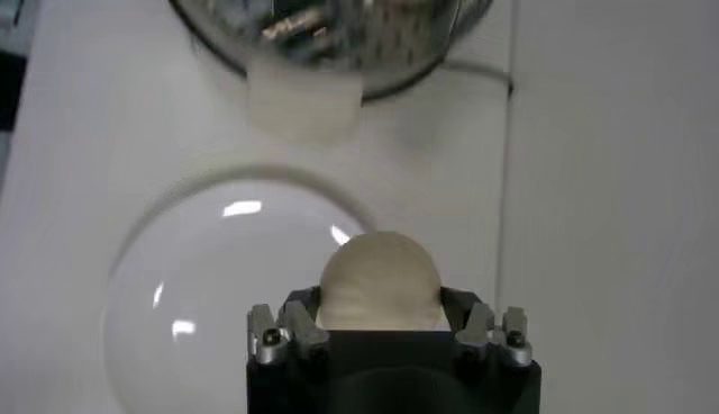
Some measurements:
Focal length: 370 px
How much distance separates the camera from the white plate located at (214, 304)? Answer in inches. Approximately 16.6in
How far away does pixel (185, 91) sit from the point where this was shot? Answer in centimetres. Approximately 43.1cm
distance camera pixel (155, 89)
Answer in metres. Approximately 0.423m
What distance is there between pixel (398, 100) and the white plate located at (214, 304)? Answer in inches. Approximately 13.7in
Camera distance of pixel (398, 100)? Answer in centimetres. Approximately 50.3cm
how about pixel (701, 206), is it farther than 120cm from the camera No
